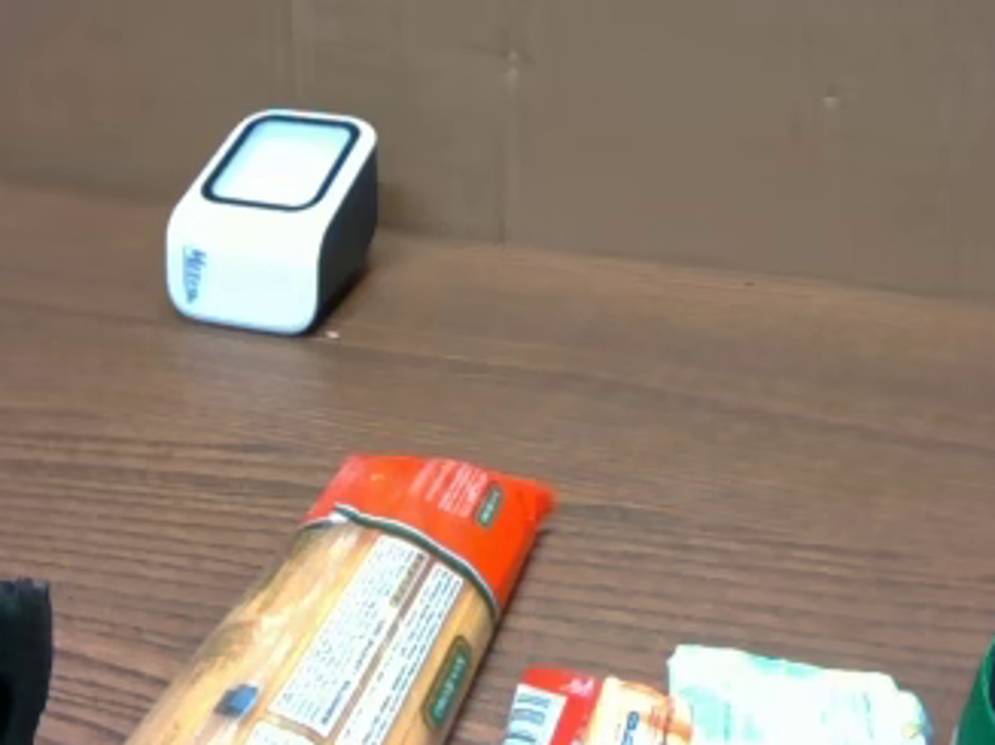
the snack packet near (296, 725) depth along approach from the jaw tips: 0.116 meters
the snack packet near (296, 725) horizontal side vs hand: left
